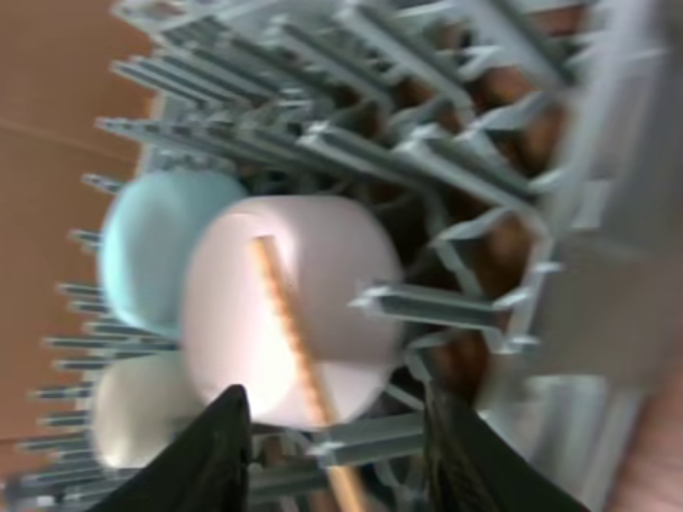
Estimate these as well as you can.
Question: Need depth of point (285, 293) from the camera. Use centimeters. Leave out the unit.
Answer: 17.1

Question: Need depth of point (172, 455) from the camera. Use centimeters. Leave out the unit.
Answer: 6.7

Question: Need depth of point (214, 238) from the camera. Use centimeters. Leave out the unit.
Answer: 21.6

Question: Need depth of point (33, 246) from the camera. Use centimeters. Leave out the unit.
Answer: 53.8

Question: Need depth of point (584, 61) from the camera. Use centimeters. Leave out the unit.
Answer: 18.1

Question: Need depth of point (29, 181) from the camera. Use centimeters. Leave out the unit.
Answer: 52.1

